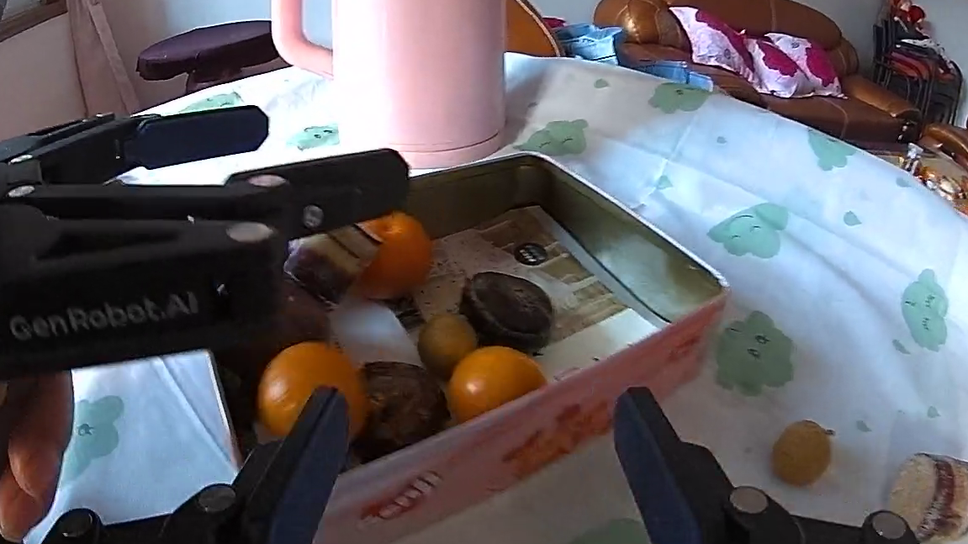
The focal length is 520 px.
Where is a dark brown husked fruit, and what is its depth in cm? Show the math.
Position in the image: (507, 310)
Edges: (460, 302), (552, 320)
Apparent size = sqrt((552 - 460)^2 + (320 - 302)^2) = 94 px
Actual size ≈ 3.9 cm
Depth = focal length * actual size / apparent size = 520 * 3.9 / 94 = 21.6 cm
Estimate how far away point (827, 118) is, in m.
2.09
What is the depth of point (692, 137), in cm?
37.1
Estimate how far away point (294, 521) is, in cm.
7.8
